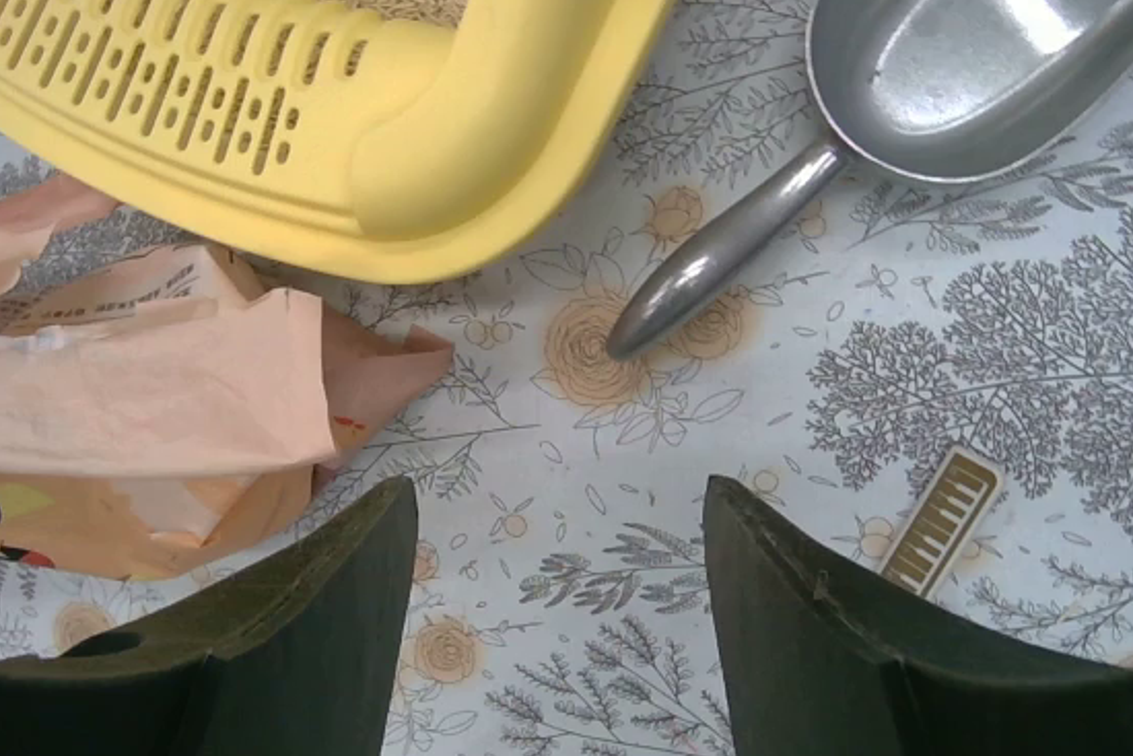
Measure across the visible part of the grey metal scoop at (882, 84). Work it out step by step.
Actual size ≈ 6.7 cm
Edges: (814, 14), (974, 180)
Apparent size = √((974 - 814)² + (180 - 14)²) = 231 px
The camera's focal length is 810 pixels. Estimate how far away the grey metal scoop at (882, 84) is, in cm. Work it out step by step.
Distance from the camera = focal length · actual size / apparent size = 810 · 6.7 / 231 = 23.5 cm
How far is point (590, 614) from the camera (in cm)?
31.6
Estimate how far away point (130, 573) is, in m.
0.28
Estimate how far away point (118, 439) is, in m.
0.19
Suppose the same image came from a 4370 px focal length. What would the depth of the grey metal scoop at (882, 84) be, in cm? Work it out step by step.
Distance from the camera = focal length · actual size / apparent size = 4370 · 6.7 / 231 = 126.7 cm
